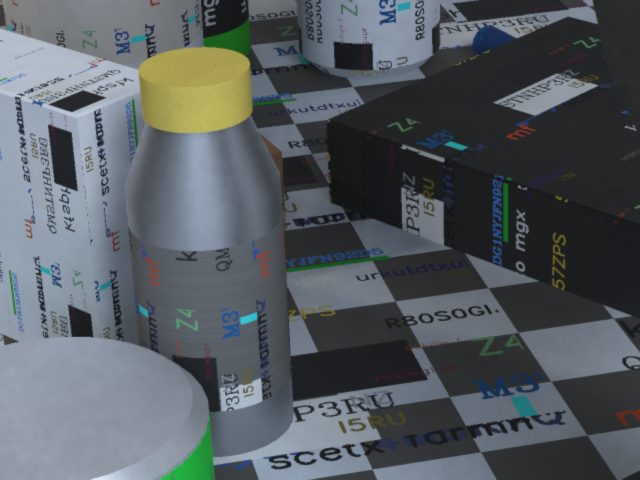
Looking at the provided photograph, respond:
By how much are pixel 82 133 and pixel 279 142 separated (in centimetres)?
20.4

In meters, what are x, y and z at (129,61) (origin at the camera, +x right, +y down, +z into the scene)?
(-0.071, -0.067, 0.713)

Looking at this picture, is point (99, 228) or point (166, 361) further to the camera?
point (99, 228)

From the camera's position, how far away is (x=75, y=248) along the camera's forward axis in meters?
0.565

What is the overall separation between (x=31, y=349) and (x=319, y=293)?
0.419 ft

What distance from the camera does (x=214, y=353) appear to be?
1.721 feet

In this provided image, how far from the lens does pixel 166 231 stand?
0.510 metres

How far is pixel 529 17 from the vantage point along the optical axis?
0.860m

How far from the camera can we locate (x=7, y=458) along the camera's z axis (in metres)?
0.478

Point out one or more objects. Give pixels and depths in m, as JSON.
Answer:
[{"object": "bottle", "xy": [211, 243], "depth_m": 0.510}]

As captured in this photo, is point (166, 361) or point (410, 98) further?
point (410, 98)

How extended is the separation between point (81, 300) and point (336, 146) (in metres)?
0.140

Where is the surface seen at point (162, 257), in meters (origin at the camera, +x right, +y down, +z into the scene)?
(-0.043, 0.005, 0.515)

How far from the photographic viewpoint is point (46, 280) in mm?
581

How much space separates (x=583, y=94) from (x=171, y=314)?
0.227 metres

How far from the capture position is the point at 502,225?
0.631 meters

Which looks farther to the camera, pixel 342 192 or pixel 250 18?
pixel 250 18

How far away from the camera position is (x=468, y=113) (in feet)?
2.218
